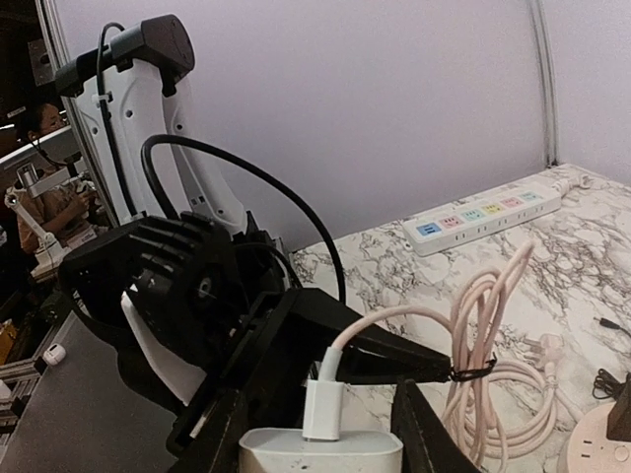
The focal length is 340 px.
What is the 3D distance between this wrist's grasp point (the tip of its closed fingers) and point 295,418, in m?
0.084

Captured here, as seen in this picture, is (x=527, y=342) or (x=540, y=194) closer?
(x=527, y=342)

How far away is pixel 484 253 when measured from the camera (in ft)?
1.533

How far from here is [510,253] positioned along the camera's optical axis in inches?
17.63

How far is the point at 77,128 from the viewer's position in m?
0.539

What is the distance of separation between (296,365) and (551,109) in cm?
87.9

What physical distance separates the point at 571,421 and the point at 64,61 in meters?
0.913

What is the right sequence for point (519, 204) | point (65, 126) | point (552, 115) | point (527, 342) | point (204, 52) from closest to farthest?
point (527, 342), point (519, 204), point (204, 52), point (65, 126), point (552, 115)

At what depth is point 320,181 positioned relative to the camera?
0.676 metres

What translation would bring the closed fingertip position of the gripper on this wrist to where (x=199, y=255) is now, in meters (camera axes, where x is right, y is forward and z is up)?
(-0.035, 0.008, 0.045)

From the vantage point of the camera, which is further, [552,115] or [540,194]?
[552,115]

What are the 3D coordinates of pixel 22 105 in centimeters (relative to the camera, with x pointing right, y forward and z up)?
(-66.9, 56.2, 30.0)

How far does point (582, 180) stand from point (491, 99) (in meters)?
0.275

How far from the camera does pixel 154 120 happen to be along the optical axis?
9.22 inches

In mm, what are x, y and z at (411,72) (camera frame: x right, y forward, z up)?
(210, 615, 326)

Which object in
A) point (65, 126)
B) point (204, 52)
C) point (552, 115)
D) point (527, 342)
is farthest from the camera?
point (552, 115)

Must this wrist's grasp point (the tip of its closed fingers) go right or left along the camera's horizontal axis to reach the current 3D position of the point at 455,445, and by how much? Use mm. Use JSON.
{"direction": "right", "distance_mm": 31}

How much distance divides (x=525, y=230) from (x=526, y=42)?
503 millimetres

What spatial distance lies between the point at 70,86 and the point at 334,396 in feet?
0.912

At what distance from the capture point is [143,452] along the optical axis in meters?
0.303

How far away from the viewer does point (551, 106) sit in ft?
2.165

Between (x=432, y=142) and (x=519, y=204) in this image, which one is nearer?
(x=519, y=204)

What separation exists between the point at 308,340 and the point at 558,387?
0.267 m

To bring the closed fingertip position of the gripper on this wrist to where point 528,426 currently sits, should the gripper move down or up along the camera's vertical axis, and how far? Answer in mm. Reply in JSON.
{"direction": "down", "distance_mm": 112}

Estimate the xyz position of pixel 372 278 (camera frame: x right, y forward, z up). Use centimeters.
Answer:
(9.6, 50.0, -6.6)

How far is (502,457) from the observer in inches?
7.90

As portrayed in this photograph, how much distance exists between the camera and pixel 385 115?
0.643m
